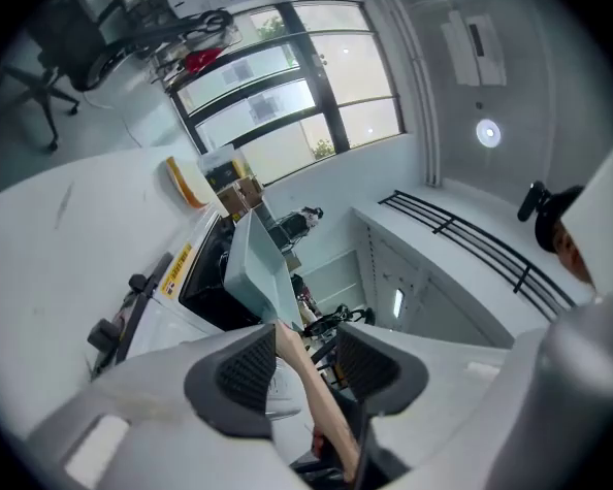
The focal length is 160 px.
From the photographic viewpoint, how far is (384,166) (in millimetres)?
2913

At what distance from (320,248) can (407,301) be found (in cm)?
227.6

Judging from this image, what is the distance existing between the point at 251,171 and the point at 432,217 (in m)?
3.36

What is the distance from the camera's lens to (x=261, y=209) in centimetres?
241.2

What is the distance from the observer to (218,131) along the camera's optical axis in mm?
2029

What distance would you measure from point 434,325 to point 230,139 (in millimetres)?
4862

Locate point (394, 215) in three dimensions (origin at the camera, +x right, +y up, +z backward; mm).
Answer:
(1612, 541, -2616)

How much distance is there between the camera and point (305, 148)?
8.544ft

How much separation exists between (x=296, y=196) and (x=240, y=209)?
1175 mm

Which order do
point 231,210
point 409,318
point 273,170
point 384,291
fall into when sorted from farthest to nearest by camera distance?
point 384,291 > point 409,318 > point 273,170 > point 231,210

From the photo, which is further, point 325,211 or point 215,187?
point 325,211

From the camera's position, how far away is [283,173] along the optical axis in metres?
2.76

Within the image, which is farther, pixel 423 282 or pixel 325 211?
pixel 325 211

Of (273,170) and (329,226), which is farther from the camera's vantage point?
(329,226)

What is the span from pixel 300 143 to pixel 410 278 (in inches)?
125.12

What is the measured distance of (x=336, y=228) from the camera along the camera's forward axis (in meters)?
3.43

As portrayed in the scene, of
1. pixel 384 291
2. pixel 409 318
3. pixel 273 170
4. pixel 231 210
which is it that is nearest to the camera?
pixel 231 210

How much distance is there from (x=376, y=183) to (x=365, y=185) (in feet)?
0.87

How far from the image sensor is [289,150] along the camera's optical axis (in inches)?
100.67

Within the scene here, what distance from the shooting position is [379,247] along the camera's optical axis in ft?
10.88

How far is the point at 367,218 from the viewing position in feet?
9.47

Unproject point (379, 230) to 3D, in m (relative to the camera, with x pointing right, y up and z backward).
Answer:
(1.311, 0.257, -2.667)

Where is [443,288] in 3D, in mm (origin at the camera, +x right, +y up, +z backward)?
(1933, -617, -1771)
